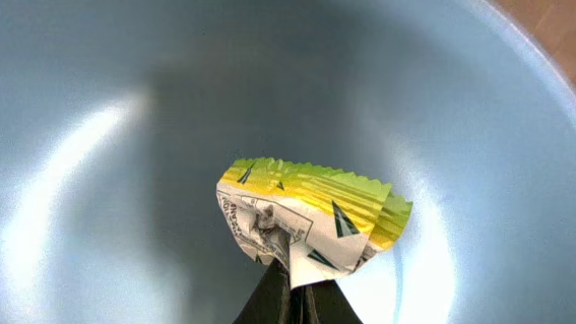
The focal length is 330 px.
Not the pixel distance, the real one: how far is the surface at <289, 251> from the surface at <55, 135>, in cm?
8 centimeters or so.

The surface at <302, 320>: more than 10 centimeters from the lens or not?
No.

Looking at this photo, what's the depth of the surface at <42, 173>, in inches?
4 inches.

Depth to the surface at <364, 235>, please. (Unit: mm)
I'd estimate 71 millimeters.

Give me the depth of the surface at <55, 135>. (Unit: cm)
It's roughly 10 centimeters from the lens.

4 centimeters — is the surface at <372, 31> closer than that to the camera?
No.

